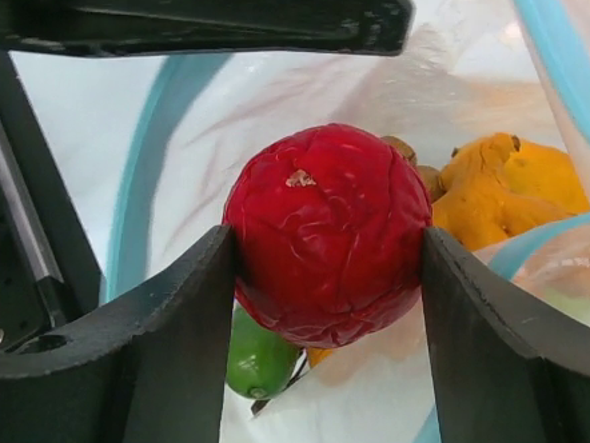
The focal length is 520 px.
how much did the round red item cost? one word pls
Unknown
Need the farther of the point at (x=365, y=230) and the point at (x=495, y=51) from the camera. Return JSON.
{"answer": "point at (x=495, y=51)"}
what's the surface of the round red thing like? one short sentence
It's shiny and creased, with a small pale tan mark near the upper left.
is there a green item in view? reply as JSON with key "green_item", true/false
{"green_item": true}
